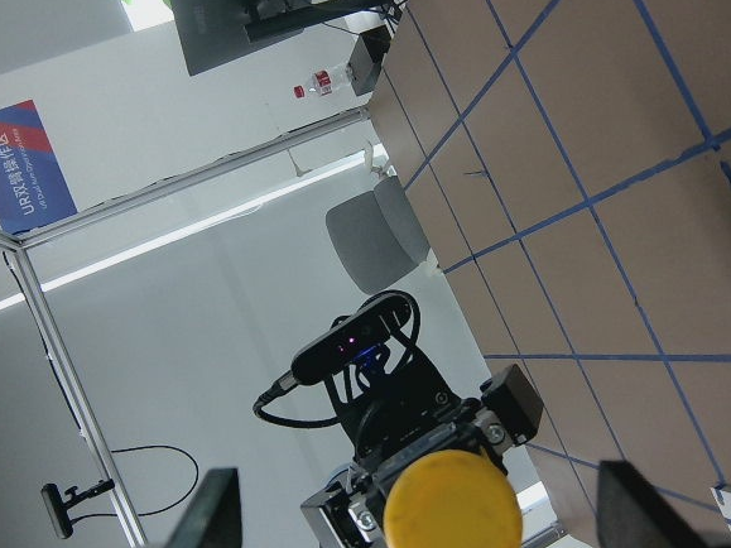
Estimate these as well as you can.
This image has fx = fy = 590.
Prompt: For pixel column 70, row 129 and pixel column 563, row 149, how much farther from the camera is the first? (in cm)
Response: 200.4 cm.

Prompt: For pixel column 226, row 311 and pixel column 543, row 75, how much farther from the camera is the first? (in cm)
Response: 194.4 cm.

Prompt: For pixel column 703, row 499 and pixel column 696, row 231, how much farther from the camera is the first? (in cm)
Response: 20.7 cm.

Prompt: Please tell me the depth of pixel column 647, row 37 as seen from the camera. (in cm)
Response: 60.5 cm.

